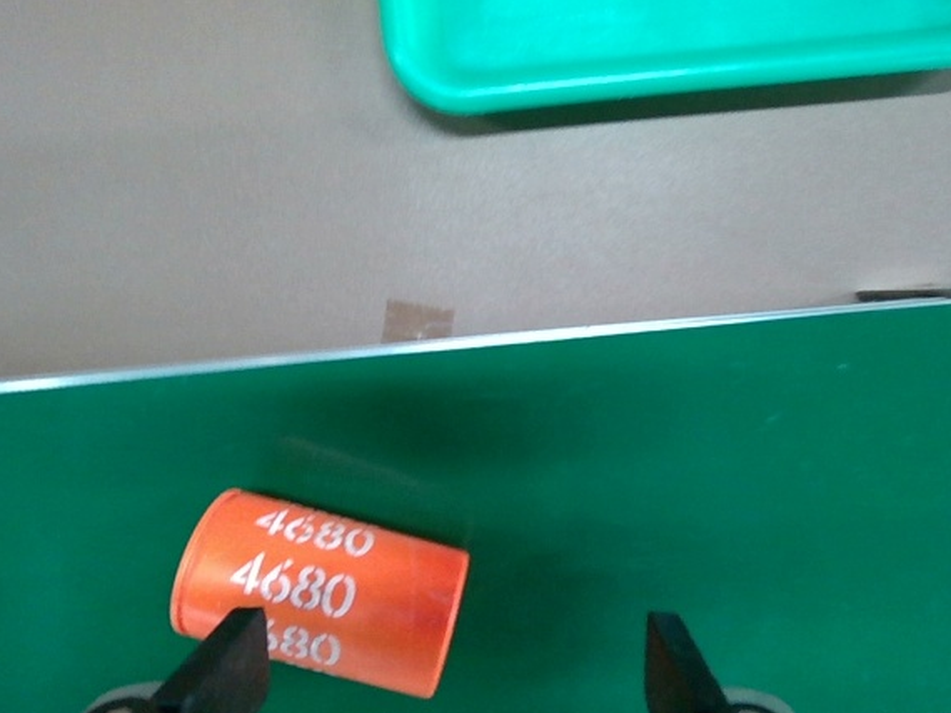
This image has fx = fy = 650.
1. Along the gripper's pointing direction, how far is the fingertip plane from the orange cylinder?
1.1 inches along the approach axis.
2. Looking down from my wrist, is the orange cylinder off to my left?
yep
